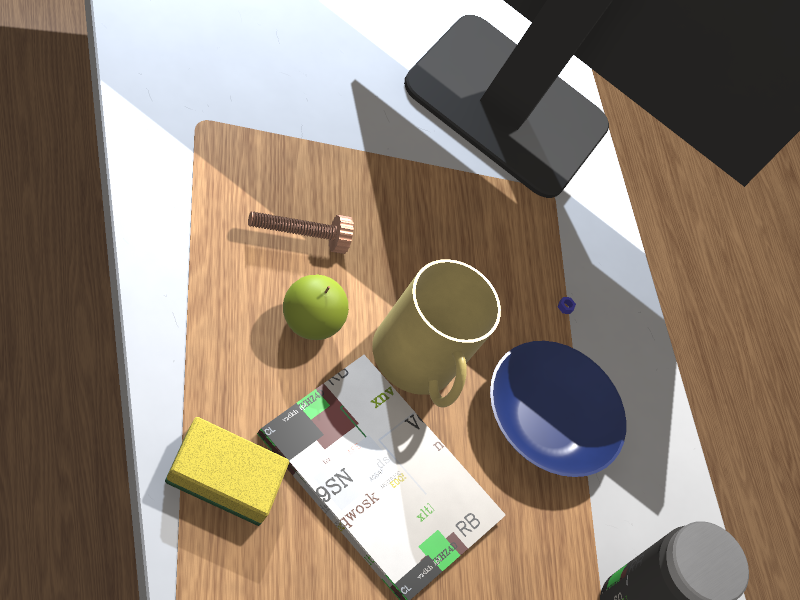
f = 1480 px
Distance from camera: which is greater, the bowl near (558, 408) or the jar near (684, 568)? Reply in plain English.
For the bowl near (558, 408) versus the jar near (684, 568), the deeper object is the bowl.
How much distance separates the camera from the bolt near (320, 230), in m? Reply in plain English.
From the viewpoint of this photo, the bolt near (320, 230) is 1.49 meters away.
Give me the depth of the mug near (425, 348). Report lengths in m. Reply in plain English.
From the lens, the mug near (425, 348) is about 1.40 meters away.
